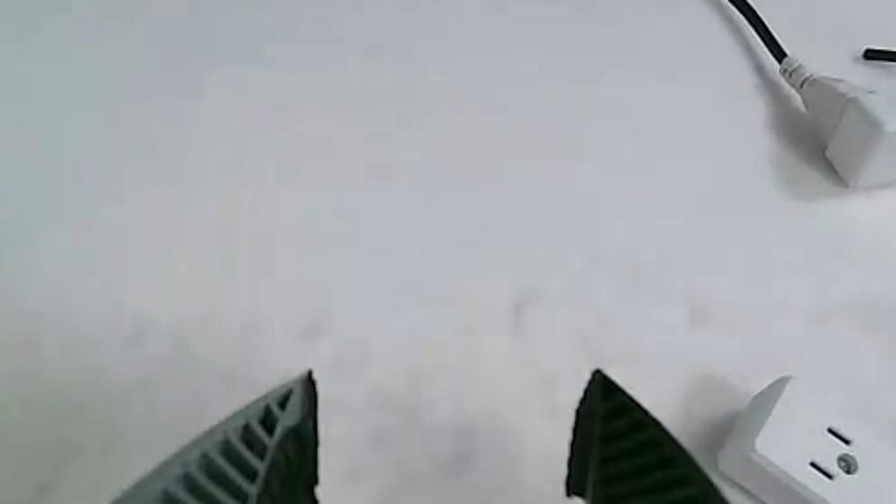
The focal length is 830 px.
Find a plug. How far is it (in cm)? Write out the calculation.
Pixel: (884, 139)
Endpoints: (846, 182), (872, 90)
Apparent span = √((872 - 846)² + (182 - 90)²) = 96 px
Actual span ≈ 3.0 cm
Distance from the camera = focal length · actual span / apparent span = 830 · 3.0 / 96 = 25.9 cm
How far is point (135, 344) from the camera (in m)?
0.231
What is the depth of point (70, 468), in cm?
21.1
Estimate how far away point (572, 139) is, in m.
0.277
